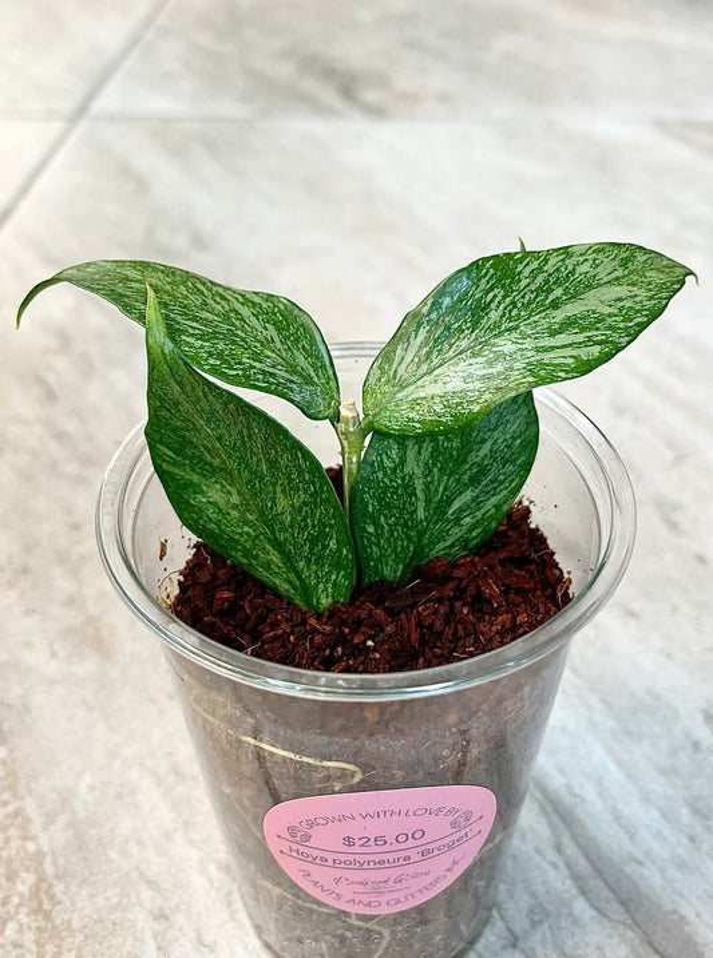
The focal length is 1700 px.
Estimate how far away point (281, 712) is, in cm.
30.4
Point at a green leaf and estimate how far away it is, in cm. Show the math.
Location: (514, 332)
Edge pixels: (364, 399), (672, 260)
Apparent size = √((672 - 364)² + (399 - 260)²) = 338 px
Actual size ≈ 5.7 cm
Distance = focal length · actual size / apparent size = 1700 · 5.7 / 338 = 28.7 cm
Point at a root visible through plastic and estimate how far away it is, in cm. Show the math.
Location: (284, 751)
Edge pixels: (191, 704), (361, 778)
Apparent size = √((361 - 191)² + (778 - 704)²) = 185 px
Actual size ≈ 3.4 cm
Distance = focal length · actual size / apparent size = 1700 · 3.4 / 185 = 31.2 cm
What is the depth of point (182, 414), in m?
0.283
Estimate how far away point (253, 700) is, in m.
0.305
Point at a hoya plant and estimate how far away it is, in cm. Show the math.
Location: (403, 426)
Edge pixels: (151, 458), (681, 286)
Apparent size = √((681 - 151)² + (458 - 286)²) = 557 px
Actual size ≈ 9.7 cm
Distance = focal length · actual size / apparent size = 1700 · 9.7 / 557 = 29.6 cm
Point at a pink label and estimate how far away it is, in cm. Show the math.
Location: (381, 844)
Edge pixels: (274, 855), (488, 831)
Apparent size = √((488 - 274)² + (855 - 831)²) = 215 px
Actual size ≈ 4.1 cm
Distance = focal length · actual size / apparent size = 1700 · 4.1 / 215 = 32.4 cm
